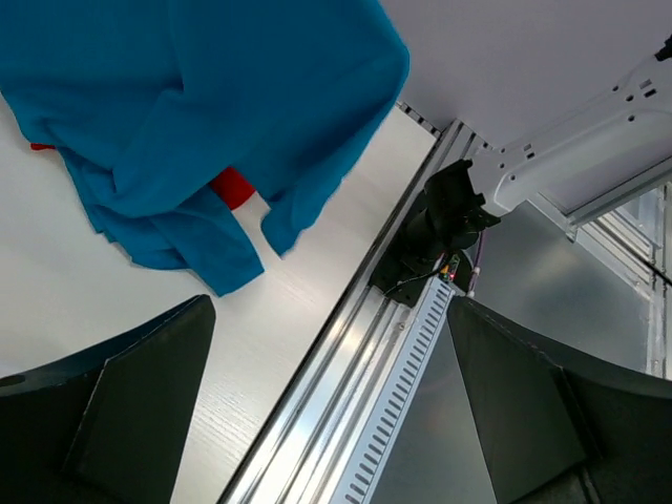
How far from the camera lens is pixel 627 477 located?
0.199 feet

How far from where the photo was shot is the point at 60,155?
1.438ft

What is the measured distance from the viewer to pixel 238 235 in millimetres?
460

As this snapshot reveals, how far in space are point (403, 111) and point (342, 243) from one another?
1.074 feet

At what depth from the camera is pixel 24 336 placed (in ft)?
1.18

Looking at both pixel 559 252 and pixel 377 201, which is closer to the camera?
pixel 377 201

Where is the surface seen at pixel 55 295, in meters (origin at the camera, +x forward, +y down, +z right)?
(0.382, 0.037, -0.267)

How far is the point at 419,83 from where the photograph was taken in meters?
0.74

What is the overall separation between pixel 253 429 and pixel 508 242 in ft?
1.65

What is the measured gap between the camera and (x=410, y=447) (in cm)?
46.1

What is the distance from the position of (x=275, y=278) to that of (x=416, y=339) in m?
0.20

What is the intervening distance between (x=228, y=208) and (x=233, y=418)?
22.5cm

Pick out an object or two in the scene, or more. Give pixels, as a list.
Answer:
- shirt (189,116)

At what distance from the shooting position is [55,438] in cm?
7.0

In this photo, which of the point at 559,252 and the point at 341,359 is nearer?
the point at 341,359

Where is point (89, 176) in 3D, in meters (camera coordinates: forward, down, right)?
(0.405, -0.079, -0.247)

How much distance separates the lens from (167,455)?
0.11m

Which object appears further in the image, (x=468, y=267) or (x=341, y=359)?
(x=468, y=267)
